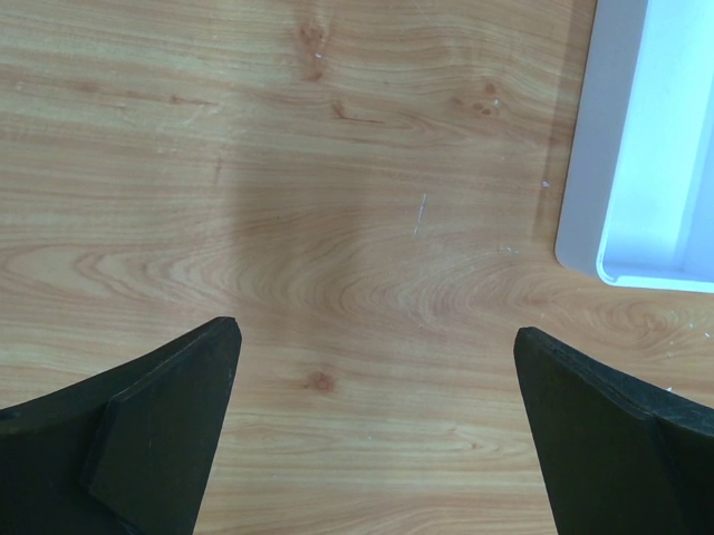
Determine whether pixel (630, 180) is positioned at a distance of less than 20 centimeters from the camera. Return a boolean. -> False
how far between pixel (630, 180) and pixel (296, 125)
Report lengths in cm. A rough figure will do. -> 18
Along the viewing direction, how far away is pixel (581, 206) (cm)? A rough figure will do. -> 24
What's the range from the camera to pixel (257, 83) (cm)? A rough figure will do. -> 23
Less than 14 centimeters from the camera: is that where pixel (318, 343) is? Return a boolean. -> False
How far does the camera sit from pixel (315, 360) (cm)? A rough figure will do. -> 26
